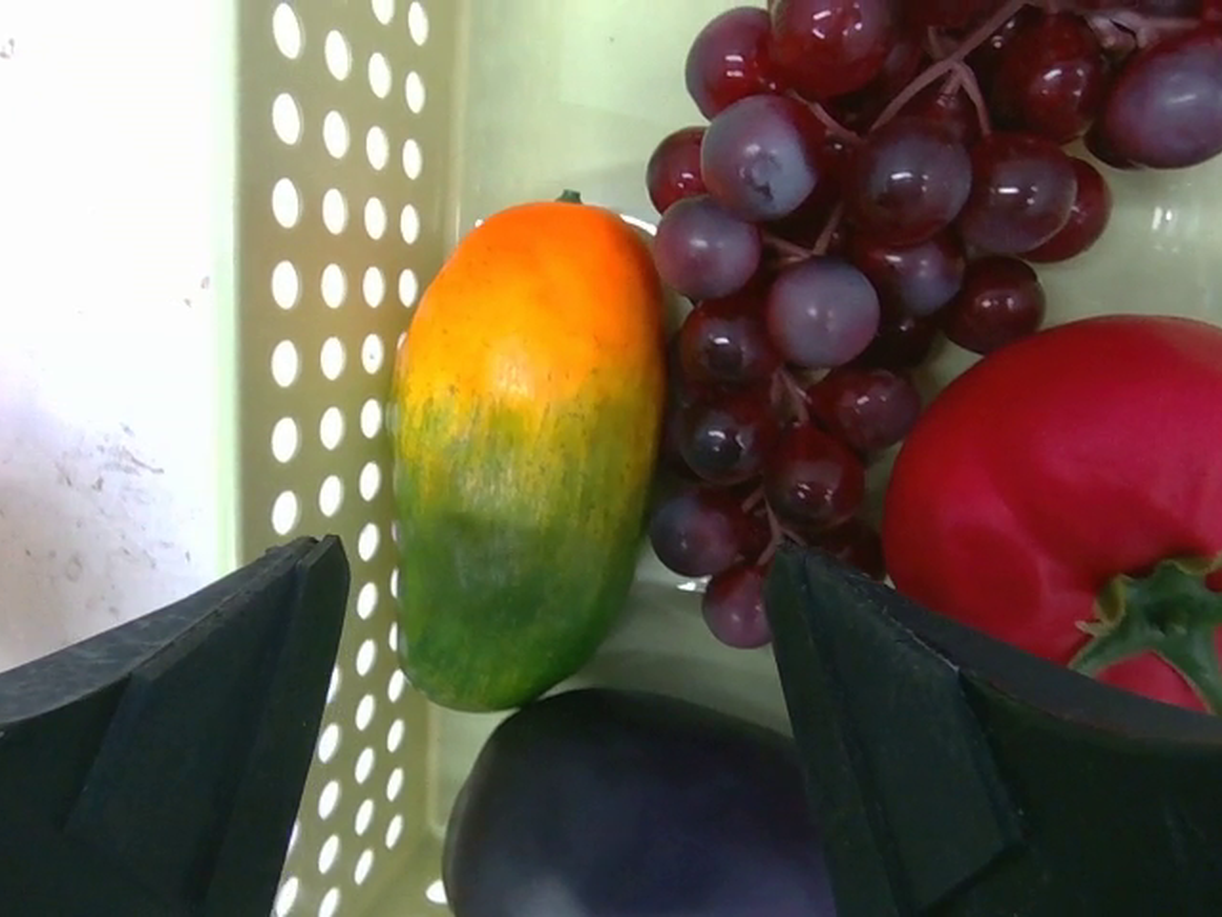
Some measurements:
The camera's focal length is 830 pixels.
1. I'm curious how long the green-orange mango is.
4.4 inches
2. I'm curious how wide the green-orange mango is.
2.2 inches
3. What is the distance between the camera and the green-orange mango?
6.6 inches
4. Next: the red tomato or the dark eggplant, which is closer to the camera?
The red tomato
